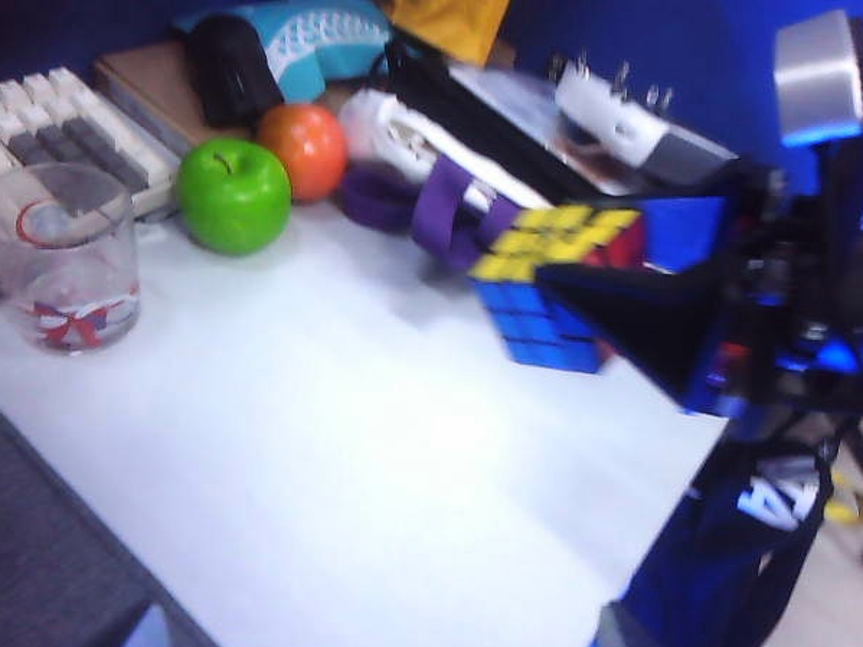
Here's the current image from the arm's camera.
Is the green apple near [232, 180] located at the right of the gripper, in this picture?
No.
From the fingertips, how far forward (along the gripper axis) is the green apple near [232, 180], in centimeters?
Approx. 38.8 centimeters.
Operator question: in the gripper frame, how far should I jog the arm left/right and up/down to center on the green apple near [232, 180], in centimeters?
Left: 13.9 centimeters and down: 4.0 centimeters.
